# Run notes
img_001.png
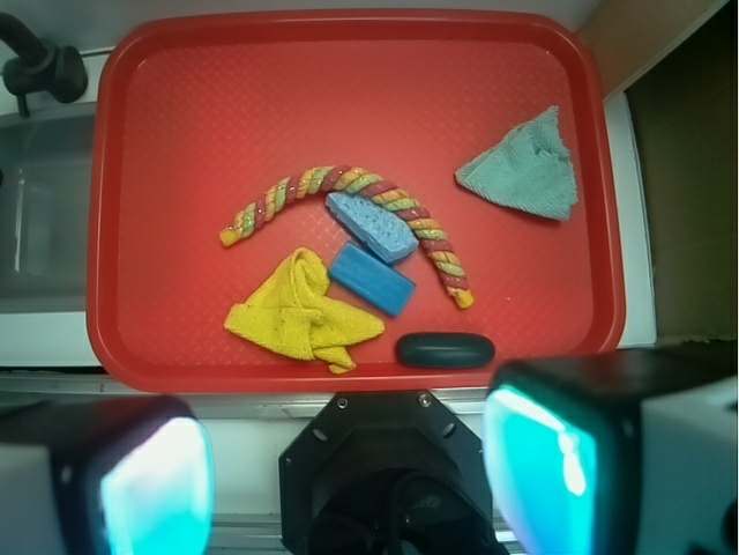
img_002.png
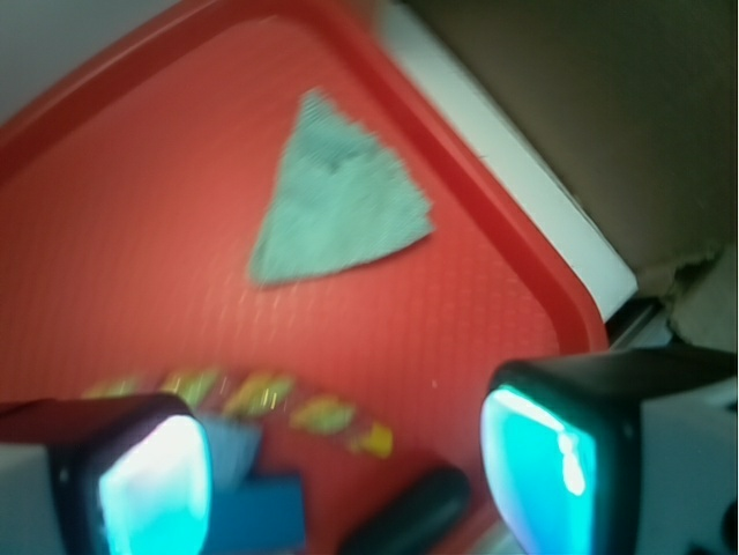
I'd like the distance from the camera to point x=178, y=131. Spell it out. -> Eight inches.
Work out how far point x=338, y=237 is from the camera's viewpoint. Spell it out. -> Eight inches.
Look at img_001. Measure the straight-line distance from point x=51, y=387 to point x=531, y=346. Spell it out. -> Sixteen inches.
